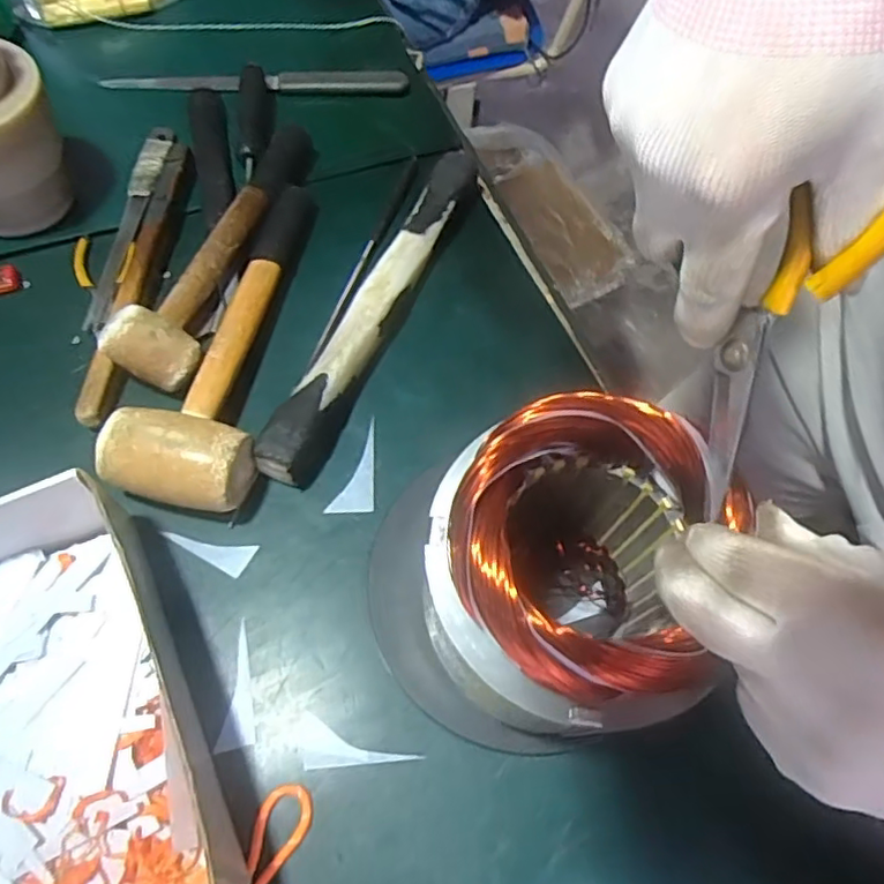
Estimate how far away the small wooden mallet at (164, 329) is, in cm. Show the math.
Endpoints: (309, 136), (130, 376)
Actual size ≈ 23.3 cm
Size in pixels = √((309 − 130)² + (376 − 136)²) = 299 px
Focal length ≈ 680 px
Depth = focal length × actual size / size in pixels = 680 × 23.3 / 299 = 53.0 cm
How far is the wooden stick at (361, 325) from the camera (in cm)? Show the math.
Endpoints: (476, 168), (271, 478)
Actual size ≈ 28.9 cm
Size in pixels = √((476 − 271)² + (478 − 168)²) = 372 px
Depth = focal length × actual size / size in pixels = 680 × 28.9 / 372 = 52.8 cm
